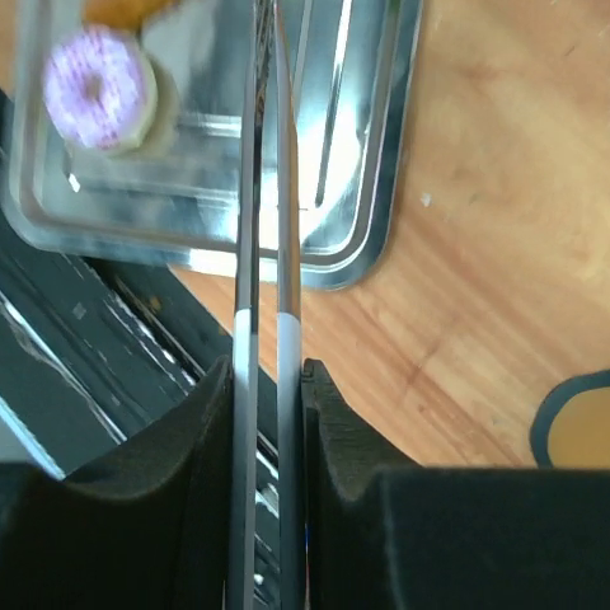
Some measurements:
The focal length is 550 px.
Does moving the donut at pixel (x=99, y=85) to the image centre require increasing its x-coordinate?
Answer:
yes
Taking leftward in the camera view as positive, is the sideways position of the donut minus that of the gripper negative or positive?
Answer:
positive
